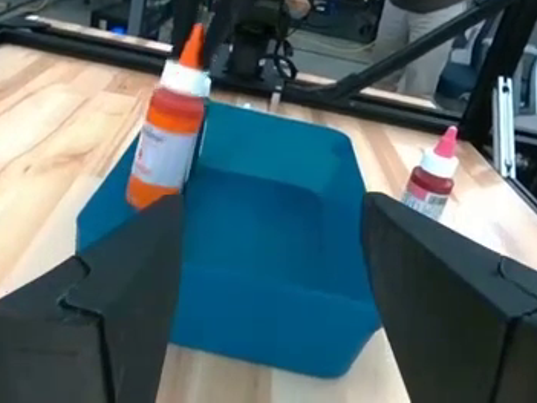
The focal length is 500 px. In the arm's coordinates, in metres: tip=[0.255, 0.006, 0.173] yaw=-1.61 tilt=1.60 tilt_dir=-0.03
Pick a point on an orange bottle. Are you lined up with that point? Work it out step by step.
Orange bottle: at (169, 127)
Spot straight below the gripper: below the picture
Error right in the picture ≈ -0.040 m
Error up in the picture ≈ 0.193 m
Picture right, in the arm's axes = (cos(yaw), sin(yaw)) = (cos(-1.61), sin(-1.61)) = (-0.039, -0.999)
Picture up, in the arm's axes = (-sin(yaw), cos(yaw)) = (0.999, -0.039)
Move = error right × picture right + error up × picture up = -0.040 × (-0.039, -0.999) + 0.193 × (0.999, -0.039) = (0.194, 0.032) m
Goal = tip + move = (0.255, 0.006) + (0.194, 0.032) = (0.449, 0.038) m
Length of the move = √(0.194² + 0.032²) = 0.197 m
Lined up (within 0.02 m)? 0.197 ≥ 0.02, so no
